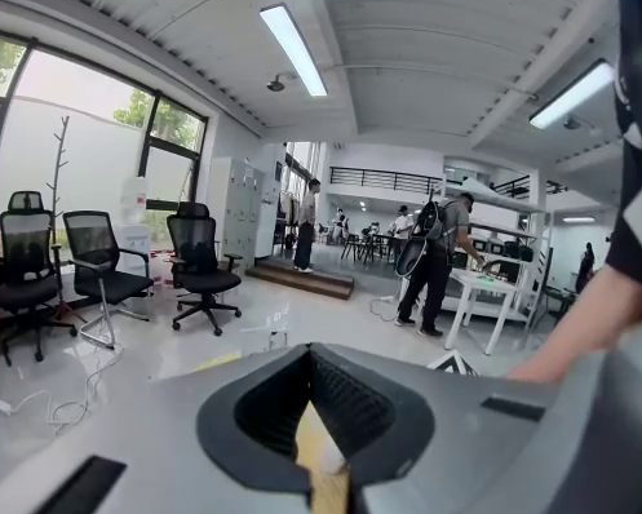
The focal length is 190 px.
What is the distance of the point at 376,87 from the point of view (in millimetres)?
1962

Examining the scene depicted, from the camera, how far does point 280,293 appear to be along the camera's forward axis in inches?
106.74

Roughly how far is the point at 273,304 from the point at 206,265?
0.949 metres

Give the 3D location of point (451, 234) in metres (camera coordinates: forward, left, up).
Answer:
(1.826, -1.346, 0.222)

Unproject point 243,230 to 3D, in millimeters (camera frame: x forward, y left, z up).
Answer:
(2960, 1244, 426)

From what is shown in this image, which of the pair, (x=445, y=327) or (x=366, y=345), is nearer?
(x=366, y=345)

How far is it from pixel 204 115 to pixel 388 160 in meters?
3.923

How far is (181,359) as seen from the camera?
112.6 cm

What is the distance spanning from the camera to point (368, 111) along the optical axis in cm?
258.0

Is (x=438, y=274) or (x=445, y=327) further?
(x=445, y=327)

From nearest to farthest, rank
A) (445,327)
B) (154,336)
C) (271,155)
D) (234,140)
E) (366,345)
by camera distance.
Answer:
(154,336) < (366,345) < (445,327) < (234,140) < (271,155)

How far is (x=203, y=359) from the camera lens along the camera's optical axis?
1199 mm

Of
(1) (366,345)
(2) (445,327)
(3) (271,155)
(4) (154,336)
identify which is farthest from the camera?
(3) (271,155)

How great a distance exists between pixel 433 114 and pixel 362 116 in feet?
3.645

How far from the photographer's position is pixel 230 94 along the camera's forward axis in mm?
2269

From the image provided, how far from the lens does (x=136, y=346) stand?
105.7cm

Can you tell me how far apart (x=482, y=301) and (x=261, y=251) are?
410.3 centimetres

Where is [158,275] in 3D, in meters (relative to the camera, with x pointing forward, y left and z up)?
(1.794, 1.848, -0.233)

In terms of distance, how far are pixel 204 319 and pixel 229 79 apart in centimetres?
308.3

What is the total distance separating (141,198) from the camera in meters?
1.431

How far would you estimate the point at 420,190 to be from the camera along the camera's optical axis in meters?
4.177

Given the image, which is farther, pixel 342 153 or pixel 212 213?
pixel 342 153

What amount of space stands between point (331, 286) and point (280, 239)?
220.5 cm
